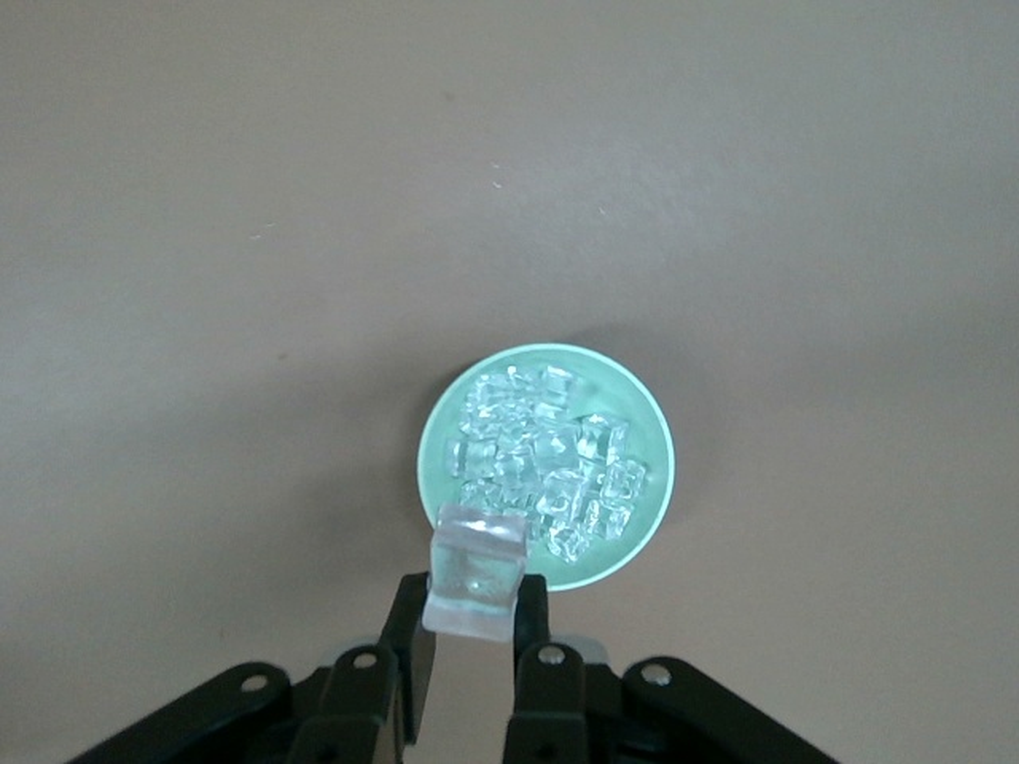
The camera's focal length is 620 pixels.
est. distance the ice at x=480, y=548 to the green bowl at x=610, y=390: 209 mm
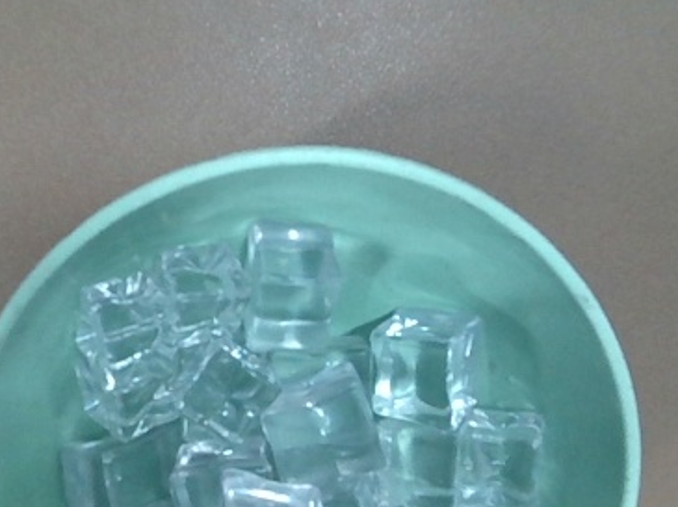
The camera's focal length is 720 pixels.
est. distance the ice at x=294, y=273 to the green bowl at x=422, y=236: 30 mm
